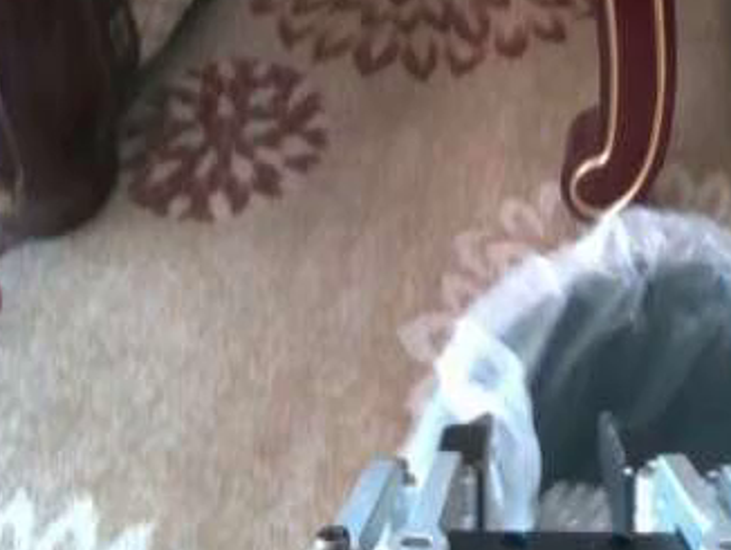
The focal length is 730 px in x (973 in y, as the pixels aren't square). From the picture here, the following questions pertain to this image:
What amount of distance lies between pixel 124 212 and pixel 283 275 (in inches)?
7.33

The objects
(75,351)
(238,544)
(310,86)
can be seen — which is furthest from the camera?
(310,86)

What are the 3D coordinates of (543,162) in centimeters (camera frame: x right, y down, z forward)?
(19.2, -9.2, 77.0)

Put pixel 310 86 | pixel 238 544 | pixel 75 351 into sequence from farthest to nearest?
pixel 310 86, pixel 75 351, pixel 238 544

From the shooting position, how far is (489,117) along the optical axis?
829 mm

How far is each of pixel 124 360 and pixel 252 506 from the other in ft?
0.554

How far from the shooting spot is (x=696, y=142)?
2.496ft

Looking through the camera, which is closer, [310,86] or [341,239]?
[341,239]

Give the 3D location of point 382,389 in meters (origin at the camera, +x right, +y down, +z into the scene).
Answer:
(0.015, 0.070, 0.620)

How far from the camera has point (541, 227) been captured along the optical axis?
0.704m

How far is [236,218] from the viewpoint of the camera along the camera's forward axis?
30.06 inches

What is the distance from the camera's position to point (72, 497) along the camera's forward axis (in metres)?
0.612

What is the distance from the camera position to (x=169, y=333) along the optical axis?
683 mm

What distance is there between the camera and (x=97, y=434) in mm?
637

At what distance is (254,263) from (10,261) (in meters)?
0.229

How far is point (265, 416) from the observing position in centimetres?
62.0

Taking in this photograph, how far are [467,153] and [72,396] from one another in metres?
0.408

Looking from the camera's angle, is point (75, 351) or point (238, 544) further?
point (75, 351)

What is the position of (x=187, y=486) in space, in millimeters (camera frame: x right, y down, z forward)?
(-131, 118, 599)

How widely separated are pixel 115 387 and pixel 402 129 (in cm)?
35.3

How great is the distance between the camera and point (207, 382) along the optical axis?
64.8 cm

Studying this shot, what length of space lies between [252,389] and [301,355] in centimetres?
4.5
